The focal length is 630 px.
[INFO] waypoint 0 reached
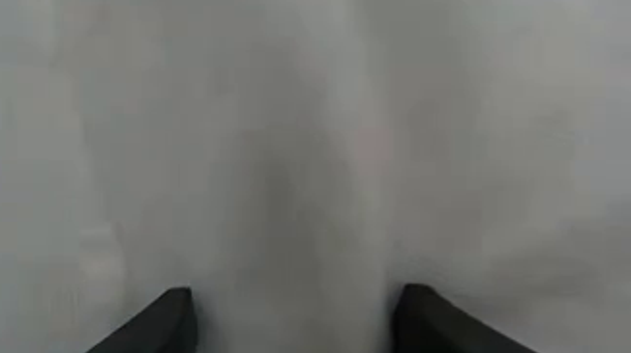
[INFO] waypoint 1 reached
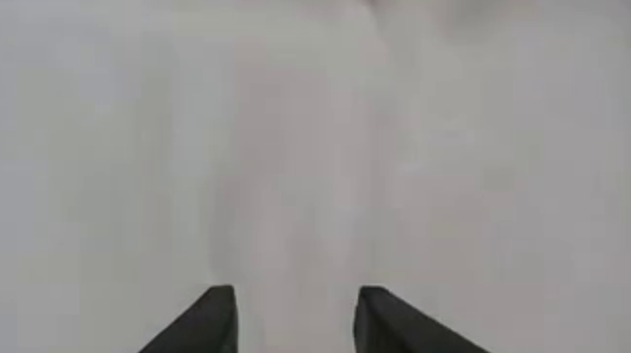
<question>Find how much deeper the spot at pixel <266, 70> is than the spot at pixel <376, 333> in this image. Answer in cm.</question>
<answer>Around 14.0 cm, I think.</answer>
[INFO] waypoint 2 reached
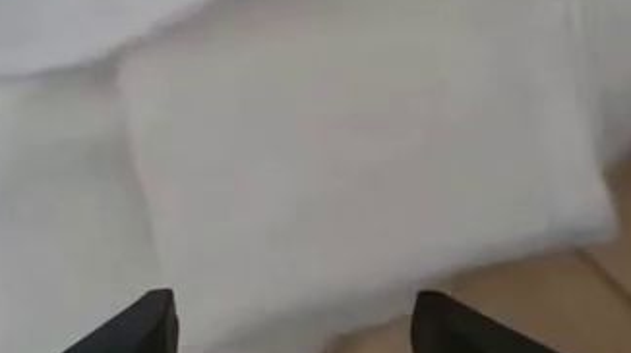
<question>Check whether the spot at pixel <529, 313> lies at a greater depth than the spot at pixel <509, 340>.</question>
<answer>yep</answer>
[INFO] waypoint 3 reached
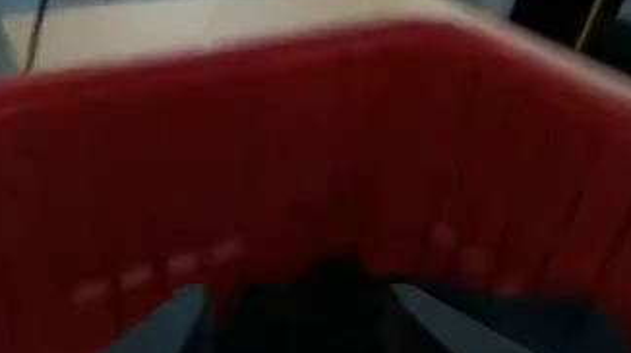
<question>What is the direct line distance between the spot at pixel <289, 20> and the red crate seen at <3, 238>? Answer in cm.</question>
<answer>About 73.8 cm.</answer>
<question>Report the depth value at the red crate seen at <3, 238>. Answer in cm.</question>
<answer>Looks like 31.2 cm.</answer>
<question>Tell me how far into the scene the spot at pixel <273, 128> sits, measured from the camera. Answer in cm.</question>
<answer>38.2 cm or so.</answer>
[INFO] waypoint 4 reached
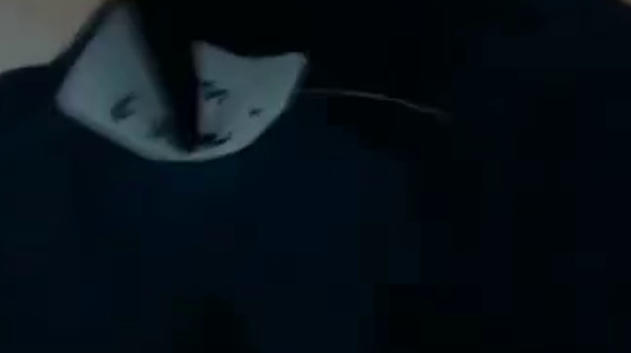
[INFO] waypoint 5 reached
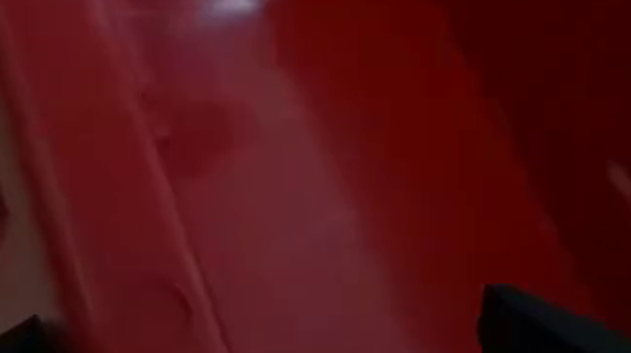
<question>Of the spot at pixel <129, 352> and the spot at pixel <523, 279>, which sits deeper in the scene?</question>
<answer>The spot at pixel <523, 279>.</answer>
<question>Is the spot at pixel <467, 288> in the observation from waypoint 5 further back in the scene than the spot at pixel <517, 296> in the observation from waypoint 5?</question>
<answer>yep</answer>
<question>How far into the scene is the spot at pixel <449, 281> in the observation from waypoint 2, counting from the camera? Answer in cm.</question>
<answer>Depth: 13.9 cm.</answer>
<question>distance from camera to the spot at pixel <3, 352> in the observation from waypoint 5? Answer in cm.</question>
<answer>Around 7.3 cm.</answer>
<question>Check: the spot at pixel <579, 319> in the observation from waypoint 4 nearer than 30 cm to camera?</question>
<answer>yep</answer>
